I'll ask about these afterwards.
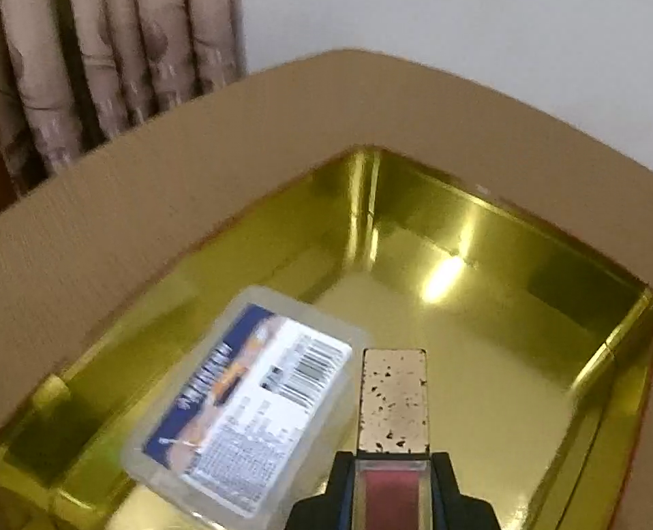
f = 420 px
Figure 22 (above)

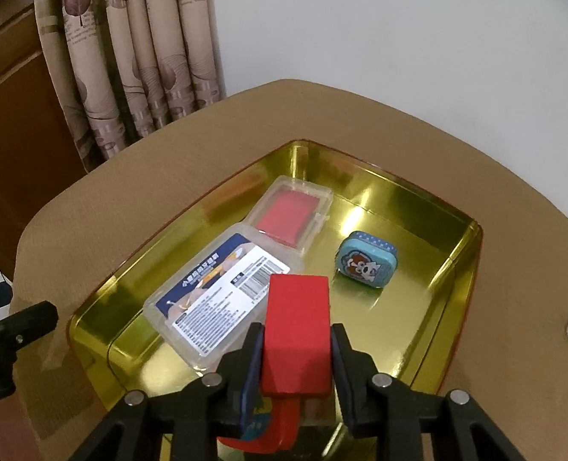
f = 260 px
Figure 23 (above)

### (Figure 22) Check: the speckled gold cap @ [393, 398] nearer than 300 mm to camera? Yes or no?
Yes.

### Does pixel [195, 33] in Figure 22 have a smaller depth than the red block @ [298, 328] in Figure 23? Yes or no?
No.

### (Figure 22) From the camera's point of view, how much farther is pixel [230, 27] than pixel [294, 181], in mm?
Around 481 mm.

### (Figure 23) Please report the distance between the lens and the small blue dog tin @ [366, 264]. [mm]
Around 173 mm.

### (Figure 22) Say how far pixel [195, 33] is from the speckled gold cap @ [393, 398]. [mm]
Around 784 mm.

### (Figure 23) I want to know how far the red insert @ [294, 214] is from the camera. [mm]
Around 209 mm.

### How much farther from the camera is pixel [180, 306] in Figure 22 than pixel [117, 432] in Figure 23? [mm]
134 mm.

